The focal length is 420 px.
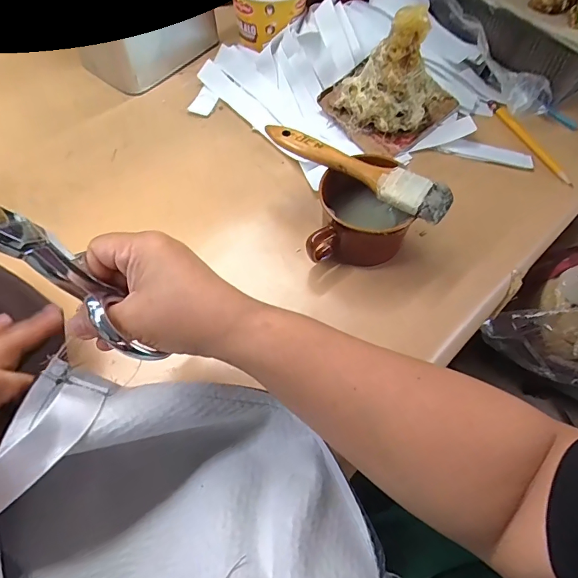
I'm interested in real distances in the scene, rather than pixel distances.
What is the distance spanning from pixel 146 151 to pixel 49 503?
0.344 meters

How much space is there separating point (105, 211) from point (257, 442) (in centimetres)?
27.7

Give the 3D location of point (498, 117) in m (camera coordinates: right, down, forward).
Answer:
(0.248, -0.203, 0.497)

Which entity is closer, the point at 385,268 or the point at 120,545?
the point at 120,545

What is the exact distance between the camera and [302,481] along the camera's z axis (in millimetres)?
276

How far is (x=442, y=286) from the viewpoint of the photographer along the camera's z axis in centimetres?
37.7

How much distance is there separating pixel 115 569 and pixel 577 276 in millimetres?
464

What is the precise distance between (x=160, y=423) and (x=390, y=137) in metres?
0.379

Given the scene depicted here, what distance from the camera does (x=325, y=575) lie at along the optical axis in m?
0.236

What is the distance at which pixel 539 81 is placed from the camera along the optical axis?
1.465 feet

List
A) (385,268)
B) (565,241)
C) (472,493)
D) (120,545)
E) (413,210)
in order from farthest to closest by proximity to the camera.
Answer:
(565,241)
(385,268)
(413,210)
(120,545)
(472,493)

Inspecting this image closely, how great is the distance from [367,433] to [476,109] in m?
0.458

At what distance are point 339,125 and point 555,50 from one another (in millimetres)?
239

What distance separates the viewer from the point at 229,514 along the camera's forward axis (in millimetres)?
263

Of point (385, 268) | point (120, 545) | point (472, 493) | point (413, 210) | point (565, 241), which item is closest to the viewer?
point (472, 493)

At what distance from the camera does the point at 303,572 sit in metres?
0.229

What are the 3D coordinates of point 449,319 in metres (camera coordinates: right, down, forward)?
(0.140, 0.026, 0.368)

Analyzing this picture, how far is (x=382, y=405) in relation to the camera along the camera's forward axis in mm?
224

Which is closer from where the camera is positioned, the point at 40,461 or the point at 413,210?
the point at 40,461

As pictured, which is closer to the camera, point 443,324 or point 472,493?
point 472,493

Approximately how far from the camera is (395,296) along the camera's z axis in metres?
0.376

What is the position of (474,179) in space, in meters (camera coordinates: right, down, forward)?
(0.192, -0.114, 0.435)

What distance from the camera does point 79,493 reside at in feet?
0.917
